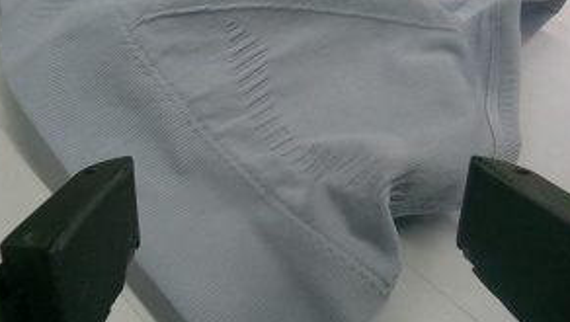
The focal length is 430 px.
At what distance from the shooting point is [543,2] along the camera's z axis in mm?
279

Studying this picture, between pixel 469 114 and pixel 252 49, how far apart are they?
100 mm

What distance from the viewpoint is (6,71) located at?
0.610 feet

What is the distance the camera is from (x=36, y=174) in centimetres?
18.6

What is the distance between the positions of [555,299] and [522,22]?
0.265m

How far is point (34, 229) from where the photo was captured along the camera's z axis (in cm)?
6.3

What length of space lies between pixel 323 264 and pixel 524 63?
0.214 metres

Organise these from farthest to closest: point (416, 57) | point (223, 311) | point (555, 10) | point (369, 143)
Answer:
point (555, 10)
point (416, 57)
point (369, 143)
point (223, 311)

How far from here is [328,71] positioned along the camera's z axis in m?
0.204

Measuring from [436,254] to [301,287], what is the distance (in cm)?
7.1

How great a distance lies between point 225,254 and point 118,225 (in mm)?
81

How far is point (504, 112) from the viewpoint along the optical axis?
19.7cm

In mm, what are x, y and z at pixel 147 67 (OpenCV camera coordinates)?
(-60, -40, 179)

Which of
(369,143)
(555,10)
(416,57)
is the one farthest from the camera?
(555,10)

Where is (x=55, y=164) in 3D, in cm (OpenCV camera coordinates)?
(-10.7, 0.2, 19.1)

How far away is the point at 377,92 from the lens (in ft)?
0.655

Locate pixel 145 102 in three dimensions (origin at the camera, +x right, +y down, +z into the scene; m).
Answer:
(-0.060, -0.025, 0.177)

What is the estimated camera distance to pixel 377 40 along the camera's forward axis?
21.4 cm

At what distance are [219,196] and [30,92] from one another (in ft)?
0.327

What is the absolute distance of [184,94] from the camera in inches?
7.05

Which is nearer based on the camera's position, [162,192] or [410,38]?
[162,192]

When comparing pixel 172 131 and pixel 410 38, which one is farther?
pixel 410 38

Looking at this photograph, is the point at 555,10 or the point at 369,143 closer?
the point at 369,143
